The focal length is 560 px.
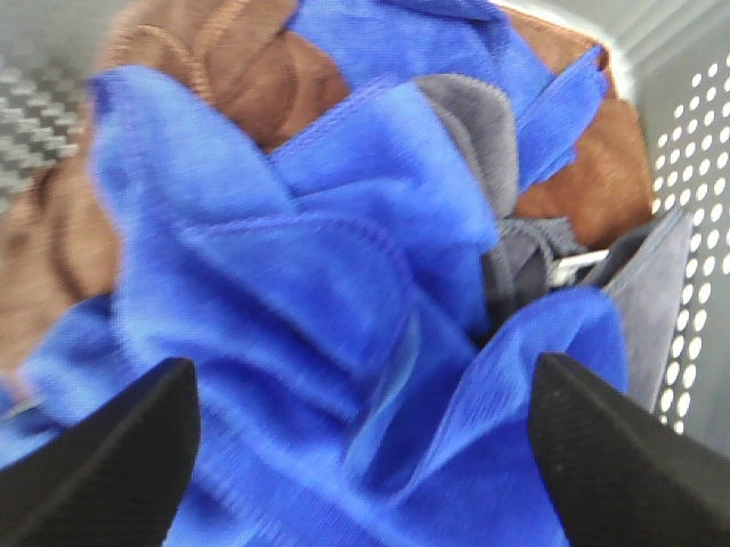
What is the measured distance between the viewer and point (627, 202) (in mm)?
254

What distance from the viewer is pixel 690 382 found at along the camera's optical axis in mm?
202

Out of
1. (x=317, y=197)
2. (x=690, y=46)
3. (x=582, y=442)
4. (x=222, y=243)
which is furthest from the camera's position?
(x=690, y=46)

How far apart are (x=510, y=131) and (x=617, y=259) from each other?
0.069 metres

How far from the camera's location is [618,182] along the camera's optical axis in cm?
25.7

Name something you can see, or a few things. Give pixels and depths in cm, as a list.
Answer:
- brown cloth (229, 57): 23.2 cm
- grey perforated basket (696, 172): 22.8 cm
- grey cloth (485, 125): 24.4 cm
- towel (341, 286): 17.3 cm

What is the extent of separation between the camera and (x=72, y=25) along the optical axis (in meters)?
0.230

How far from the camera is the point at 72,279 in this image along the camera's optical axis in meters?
0.209

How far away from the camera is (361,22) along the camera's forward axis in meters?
0.259

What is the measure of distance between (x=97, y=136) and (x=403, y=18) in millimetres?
144

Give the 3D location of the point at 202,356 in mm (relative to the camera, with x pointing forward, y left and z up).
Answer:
(176, 50, -34)

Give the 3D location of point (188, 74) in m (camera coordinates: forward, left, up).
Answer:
(0.222, 0.068, 0.068)

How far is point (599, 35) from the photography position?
289 mm

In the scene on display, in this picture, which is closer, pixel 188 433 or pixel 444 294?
pixel 188 433

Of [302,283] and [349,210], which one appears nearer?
[302,283]

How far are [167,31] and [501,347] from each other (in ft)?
0.588

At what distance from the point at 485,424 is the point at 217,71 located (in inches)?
6.60

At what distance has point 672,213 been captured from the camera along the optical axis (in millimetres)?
217
